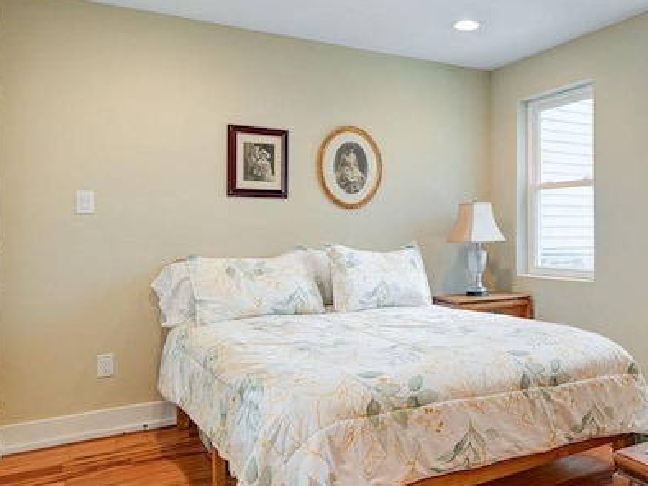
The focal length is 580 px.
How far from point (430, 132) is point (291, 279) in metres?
1.66

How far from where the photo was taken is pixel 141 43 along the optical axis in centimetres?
344

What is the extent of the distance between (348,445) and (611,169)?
2.58 meters

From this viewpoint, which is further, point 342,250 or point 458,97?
point 458,97

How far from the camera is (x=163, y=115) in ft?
11.4

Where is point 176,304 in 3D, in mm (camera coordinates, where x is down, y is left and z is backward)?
(339, 803, -3356)

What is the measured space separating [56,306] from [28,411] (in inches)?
21.7

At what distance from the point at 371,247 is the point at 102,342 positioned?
5.77 ft

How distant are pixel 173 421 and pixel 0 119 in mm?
1873

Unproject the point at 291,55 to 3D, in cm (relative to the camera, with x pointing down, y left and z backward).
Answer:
(-123, 20, -380)

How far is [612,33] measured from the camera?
334 cm

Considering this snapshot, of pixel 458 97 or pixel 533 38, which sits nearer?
pixel 533 38

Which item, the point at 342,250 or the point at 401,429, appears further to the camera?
the point at 342,250

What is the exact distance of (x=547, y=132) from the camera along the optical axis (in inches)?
160

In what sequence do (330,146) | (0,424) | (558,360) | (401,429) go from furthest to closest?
(330,146) > (0,424) > (558,360) > (401,429)

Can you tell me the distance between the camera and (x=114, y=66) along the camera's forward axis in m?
3.38

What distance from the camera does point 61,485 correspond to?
2.75 meters

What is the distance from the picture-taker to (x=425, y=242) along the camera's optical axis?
4234 millimetres

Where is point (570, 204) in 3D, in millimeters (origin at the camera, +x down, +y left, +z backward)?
(-270, -1723, -3848)

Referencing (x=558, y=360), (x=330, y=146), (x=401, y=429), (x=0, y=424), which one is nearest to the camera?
(x=401, y=429)

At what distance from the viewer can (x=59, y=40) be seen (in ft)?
10.8

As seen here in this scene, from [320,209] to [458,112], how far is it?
1.39 metres

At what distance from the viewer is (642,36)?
3.14 m
